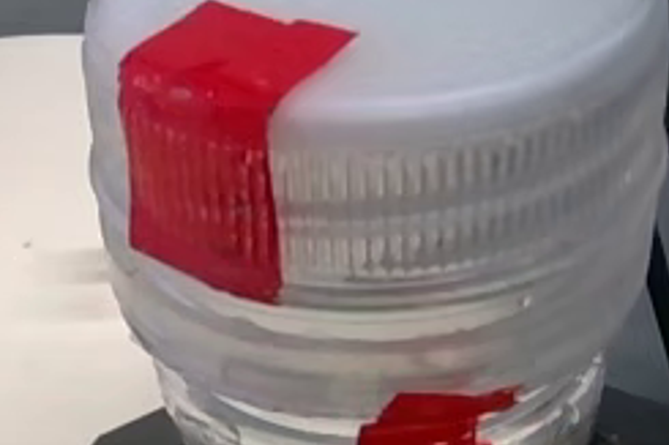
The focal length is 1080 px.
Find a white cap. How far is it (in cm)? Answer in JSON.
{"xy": [471, 162], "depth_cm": 5.6}
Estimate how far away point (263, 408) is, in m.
0.068
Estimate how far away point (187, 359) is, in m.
0.068
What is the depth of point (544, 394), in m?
0.069
